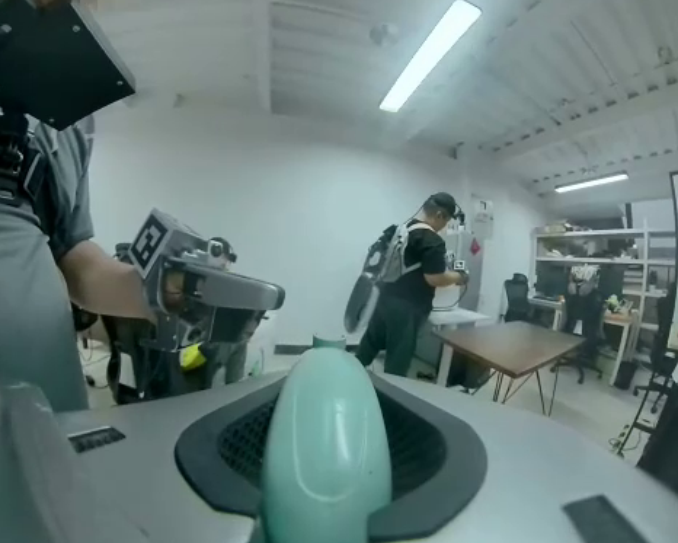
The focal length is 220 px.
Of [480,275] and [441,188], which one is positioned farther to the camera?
[441,188]

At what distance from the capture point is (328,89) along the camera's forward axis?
7.096 ft

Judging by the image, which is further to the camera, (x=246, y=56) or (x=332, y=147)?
(x=332, y=147)

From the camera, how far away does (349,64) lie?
5.710 feet

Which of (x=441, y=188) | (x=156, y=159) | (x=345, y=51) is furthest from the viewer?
(x=441, y=188)

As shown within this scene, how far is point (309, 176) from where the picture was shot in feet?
8.57

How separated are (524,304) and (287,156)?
450.6cm

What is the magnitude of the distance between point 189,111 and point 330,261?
2.79m

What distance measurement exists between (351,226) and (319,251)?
1.746ft

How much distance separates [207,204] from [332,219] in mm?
1570

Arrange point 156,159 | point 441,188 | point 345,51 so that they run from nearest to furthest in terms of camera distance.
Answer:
point 345,51
point 156,159
point 441,188

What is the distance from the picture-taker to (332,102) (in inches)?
95.28

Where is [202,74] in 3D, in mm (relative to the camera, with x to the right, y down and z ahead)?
(-1619, -2302, 1751)

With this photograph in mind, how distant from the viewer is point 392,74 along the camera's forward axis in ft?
6.00

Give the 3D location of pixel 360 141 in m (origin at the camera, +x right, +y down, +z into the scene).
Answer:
(0.301, -1.790, 2.738)

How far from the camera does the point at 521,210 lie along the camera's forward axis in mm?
3507

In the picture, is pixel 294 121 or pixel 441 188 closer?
pixel 294 121

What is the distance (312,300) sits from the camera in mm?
2773

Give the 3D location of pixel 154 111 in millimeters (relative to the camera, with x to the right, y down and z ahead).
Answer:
(-2503, -2120, 1967)

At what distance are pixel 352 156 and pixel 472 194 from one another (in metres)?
1.96

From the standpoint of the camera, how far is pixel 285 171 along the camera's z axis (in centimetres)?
253.3

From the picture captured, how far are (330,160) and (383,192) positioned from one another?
2.750ft

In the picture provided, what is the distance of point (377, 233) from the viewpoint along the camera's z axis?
9.566ft
